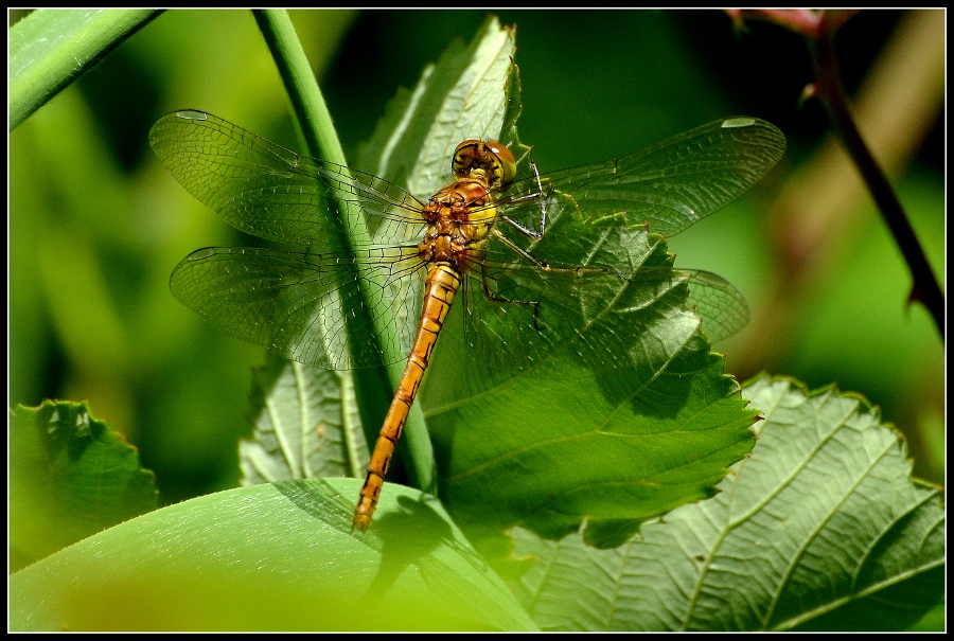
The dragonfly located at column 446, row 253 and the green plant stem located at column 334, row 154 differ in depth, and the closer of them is the green plant stem.
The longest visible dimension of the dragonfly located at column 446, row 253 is 5.8 centimeters.
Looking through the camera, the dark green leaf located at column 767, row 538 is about 11.1 centimeters away.
